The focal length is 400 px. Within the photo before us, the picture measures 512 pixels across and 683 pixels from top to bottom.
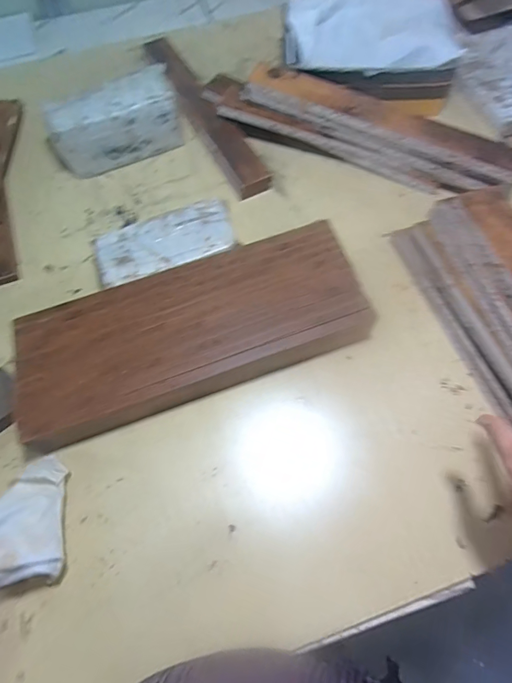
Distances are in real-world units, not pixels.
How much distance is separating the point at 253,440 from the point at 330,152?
53.3 cm

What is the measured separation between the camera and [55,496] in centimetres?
45.4

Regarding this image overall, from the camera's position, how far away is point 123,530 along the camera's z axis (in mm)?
481

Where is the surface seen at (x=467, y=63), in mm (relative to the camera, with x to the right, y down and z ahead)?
(425, -559, 811)

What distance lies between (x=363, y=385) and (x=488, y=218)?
0.26 meters

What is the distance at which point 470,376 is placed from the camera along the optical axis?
0.55 meters

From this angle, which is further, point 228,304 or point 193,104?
point 193,104

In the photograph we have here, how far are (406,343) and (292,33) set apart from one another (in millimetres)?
605

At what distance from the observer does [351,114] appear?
66.9 cm

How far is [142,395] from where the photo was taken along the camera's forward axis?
49.8 cm

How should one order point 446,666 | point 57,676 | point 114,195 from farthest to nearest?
point 446,666 → point 114,195 → point 57,676

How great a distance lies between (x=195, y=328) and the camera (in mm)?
530

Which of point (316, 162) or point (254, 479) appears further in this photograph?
point (316, 162)

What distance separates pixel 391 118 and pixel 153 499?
2.215 ft

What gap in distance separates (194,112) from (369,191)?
14.44 inches

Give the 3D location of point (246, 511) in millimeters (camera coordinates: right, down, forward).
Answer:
(-11, 205, 486)

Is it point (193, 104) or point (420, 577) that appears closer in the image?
point (420, 577)

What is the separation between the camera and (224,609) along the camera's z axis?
44.7 cm

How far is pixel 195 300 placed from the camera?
0.55 metres

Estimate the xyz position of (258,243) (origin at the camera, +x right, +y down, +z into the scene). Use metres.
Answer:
(0.004, -0.143, 0.591)

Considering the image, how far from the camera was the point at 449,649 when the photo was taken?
3.752 feet

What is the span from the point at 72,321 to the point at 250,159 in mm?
401

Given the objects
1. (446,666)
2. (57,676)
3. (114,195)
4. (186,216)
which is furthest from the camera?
(446,666)
